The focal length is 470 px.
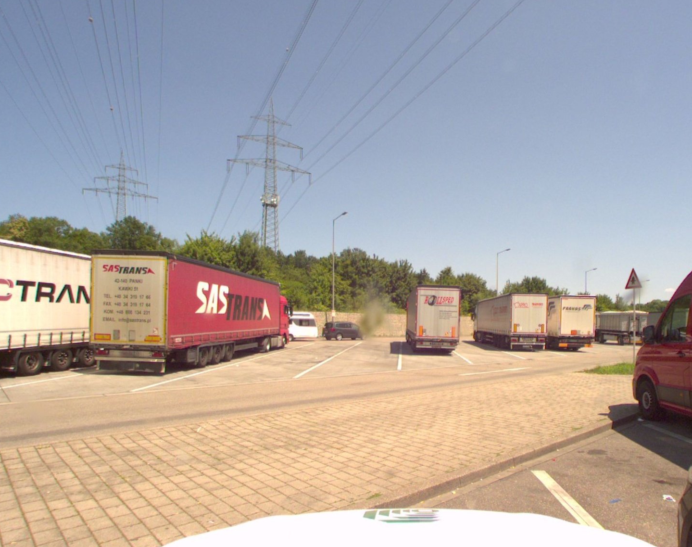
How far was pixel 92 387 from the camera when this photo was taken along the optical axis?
1325 cm

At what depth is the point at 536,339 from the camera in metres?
30.6

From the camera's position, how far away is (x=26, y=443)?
6580 mm

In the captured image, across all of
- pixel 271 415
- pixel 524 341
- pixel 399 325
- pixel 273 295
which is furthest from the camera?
pixel 399 325

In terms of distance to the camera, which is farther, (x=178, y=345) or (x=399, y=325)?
(x=399, y=325)

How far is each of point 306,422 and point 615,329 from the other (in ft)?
154

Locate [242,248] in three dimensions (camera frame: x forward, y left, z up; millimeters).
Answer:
(46585, 9569, 2230)

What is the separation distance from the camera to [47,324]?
638 inches

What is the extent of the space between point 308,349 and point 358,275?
1104 inches

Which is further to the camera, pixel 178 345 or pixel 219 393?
pixel 178 345

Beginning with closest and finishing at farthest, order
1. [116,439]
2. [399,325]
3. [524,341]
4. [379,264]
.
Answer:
[116,439], [524,341], [399,325], [379,264]

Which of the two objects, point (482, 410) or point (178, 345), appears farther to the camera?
point (178, 345)

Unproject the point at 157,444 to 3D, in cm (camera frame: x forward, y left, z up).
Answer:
(575, 227, -207)

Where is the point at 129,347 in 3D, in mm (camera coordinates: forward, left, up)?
(15774, 6897, -2413)

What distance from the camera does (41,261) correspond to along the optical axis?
53.1 ft

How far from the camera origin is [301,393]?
37.3 feet

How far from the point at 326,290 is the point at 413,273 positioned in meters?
16.4

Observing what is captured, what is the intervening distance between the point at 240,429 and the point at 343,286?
47.5 meters

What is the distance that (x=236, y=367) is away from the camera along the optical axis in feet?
62.1

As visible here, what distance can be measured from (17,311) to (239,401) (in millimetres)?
9035

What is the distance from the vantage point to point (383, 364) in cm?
2071

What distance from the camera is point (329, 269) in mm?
56366

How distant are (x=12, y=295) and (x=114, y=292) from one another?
2584mm
